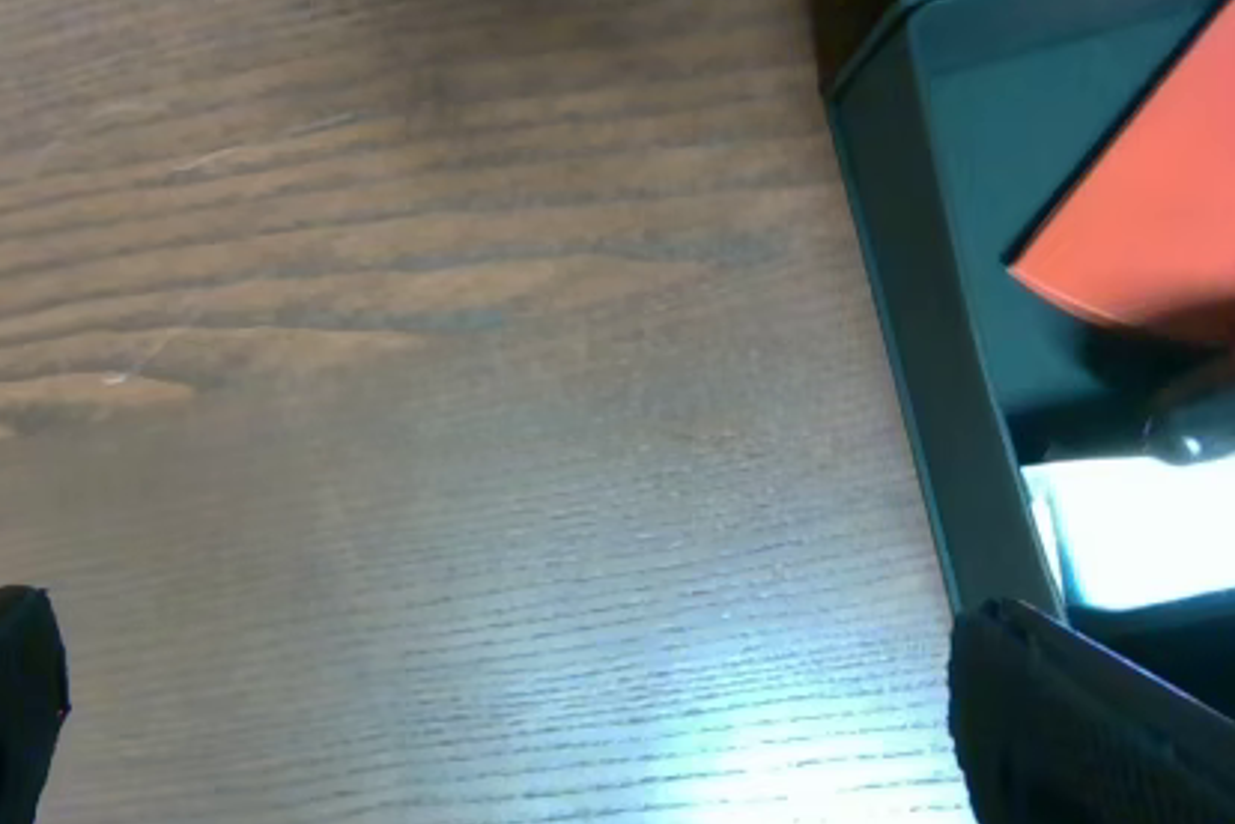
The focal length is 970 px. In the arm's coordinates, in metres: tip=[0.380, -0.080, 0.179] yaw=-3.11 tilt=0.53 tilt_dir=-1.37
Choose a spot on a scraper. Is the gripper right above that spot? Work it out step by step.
Scraper: at (1203, 186)
Spot straight below the gripper: (570, 462)
Gap right in the picture ~ 0.167 m
Gap up in the picture ~ 0.076 m
Picture right, in the arm's axes = (cos(yaw), sin(yaw)) = (cos(-3.11), sin(-3.11)) = (-1.000, -0.032)
Picture up, in the arm's axes = (-sin(yaw), cos(yaw)) = (0.032, -1.000)
Move = gap right * picture right + gap up * picture up = 0.167 * (-1.000, -0.032) + 0.076 * (0.032, -1.000) = (-0.165, -0.081) m
New position = tip + move = (0.380, -0.080) + (-0.165, -0.081) = (0.215, -0.161) m
Distance to move = sqrt((-0.165)**2 + (-0.081)**2) = 0.184 m
Lined up (within 0.02 m)? 0.184 >= 0.02, so no
